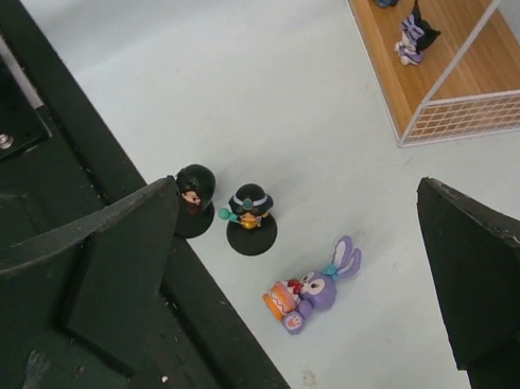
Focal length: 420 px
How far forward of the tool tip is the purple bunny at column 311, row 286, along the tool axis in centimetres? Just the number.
4.0
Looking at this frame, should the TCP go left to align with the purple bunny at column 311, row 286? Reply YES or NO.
NO.
